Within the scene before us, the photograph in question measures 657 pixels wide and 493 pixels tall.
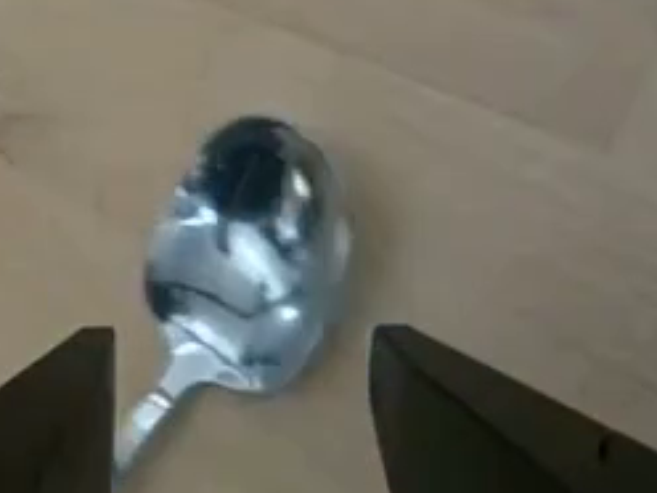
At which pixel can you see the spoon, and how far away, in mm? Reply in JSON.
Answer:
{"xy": [231, 269], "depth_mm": 140}

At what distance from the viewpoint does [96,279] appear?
0.168 metres

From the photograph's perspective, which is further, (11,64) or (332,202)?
(11,64)

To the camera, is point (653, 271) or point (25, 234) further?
point (25, 234)

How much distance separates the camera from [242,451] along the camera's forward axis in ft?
0.515

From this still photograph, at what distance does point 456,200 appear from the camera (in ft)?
0.486

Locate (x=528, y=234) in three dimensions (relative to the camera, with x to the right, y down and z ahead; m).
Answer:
(0.031, -0.002, 0.145)

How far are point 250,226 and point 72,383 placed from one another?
59 mm

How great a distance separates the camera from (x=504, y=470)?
78 mm

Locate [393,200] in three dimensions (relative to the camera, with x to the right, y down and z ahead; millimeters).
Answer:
(10, -8, 151)

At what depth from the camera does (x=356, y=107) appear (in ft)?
0.505

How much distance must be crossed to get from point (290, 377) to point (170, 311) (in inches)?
0.91

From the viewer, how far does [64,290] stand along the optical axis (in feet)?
0.559

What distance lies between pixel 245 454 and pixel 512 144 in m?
0.071

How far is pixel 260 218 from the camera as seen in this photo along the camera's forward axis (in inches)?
5.41

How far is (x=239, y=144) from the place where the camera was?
5.49 inches

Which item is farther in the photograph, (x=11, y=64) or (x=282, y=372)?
(x=11, y=64)
